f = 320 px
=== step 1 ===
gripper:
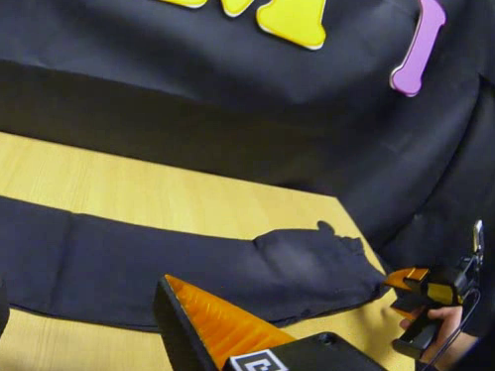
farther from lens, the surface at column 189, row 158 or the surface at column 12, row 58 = surface at column 189, row 158
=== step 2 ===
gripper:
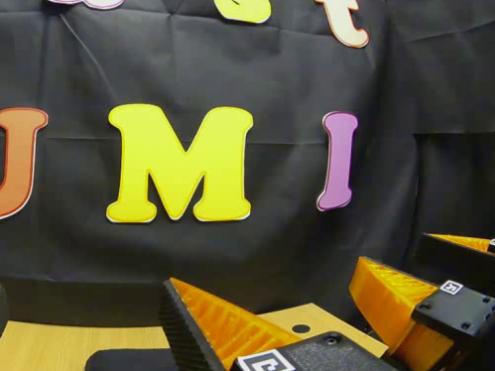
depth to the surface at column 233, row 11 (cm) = 61.5
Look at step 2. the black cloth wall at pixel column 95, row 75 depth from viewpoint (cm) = 48.7
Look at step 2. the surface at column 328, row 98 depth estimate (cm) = 73.5
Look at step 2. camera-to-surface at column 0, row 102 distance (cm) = 41.4
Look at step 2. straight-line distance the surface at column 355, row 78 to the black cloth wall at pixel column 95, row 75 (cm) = 65.3
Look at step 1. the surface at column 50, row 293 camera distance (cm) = 28.5
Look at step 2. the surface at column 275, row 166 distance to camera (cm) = 68.5
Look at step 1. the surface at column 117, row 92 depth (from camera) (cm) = 45.0
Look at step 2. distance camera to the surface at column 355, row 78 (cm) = 78.2
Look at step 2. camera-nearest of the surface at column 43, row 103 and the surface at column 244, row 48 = surface at column 43, row 103
